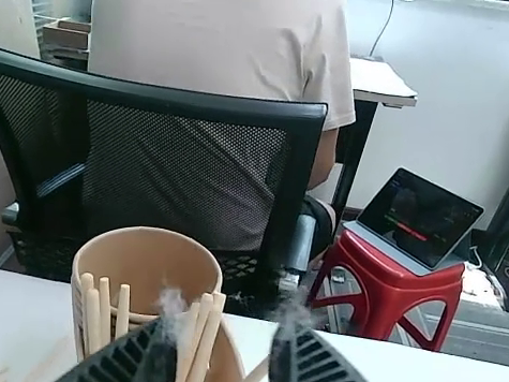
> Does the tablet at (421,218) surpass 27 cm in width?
no
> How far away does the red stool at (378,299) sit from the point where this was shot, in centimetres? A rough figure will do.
approx. 114 cm
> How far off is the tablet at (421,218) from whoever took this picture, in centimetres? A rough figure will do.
approx. 117 cm
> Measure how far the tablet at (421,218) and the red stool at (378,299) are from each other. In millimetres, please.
approx. 224 mm
